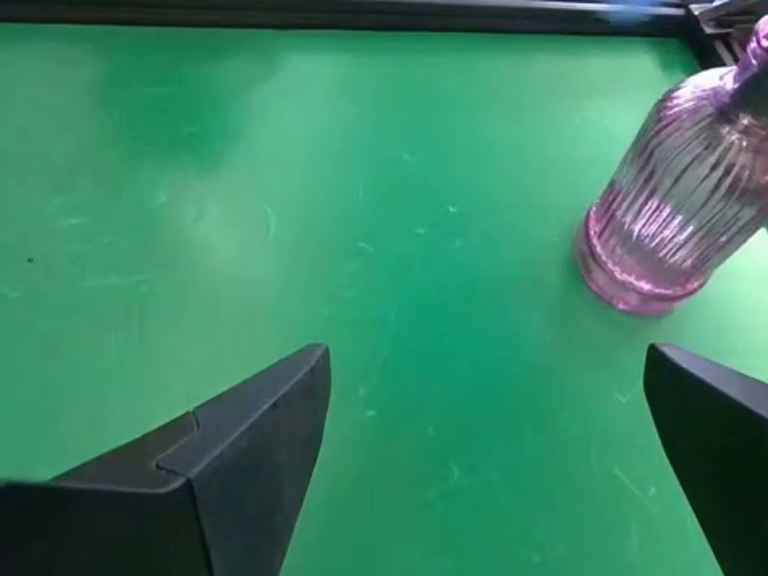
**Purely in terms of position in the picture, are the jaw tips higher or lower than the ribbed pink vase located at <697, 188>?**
Lower.

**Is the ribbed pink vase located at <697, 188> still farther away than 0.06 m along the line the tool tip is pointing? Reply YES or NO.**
YES.

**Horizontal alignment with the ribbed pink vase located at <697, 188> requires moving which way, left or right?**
Right.

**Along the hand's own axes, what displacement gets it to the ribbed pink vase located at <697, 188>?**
Right 0.077 m, up 0.021 m, forward 0.091 m.

